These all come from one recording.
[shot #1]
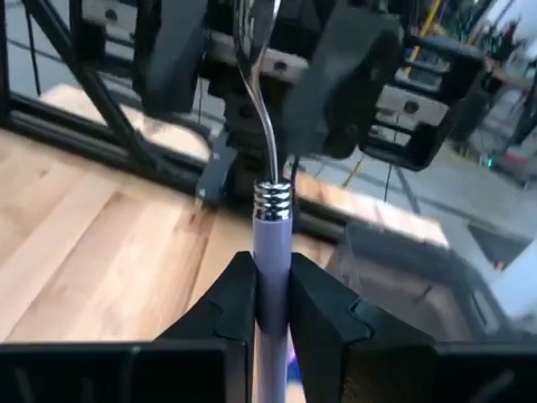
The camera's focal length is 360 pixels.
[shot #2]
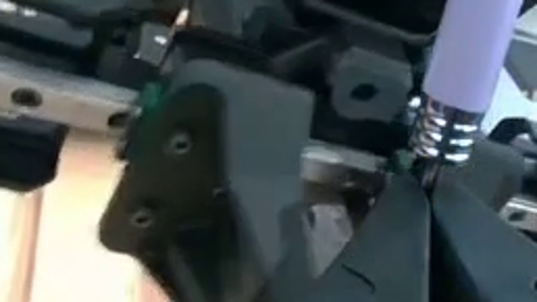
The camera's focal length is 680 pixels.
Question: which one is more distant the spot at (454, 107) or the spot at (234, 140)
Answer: the spot at (234, 140)

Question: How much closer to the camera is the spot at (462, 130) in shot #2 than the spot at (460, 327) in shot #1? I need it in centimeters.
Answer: 41.6 centimeters

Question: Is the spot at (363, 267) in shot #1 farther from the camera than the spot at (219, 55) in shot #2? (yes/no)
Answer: yes

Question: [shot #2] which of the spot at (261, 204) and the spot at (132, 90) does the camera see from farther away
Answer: the spot at (132, 90)

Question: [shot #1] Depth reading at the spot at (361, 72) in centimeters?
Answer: 14.3 centimeters

